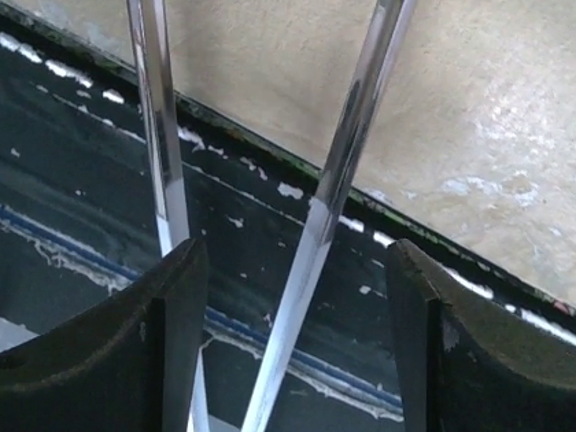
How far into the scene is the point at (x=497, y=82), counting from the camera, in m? 0.150 metres
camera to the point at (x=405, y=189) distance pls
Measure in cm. 17.3 centimetres
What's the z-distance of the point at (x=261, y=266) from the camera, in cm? 19.4 centimetres
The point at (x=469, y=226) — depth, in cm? 17.7 centimetres
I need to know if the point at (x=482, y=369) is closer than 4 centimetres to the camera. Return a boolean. false
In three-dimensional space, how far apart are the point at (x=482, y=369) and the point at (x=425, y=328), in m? 0.030 metres
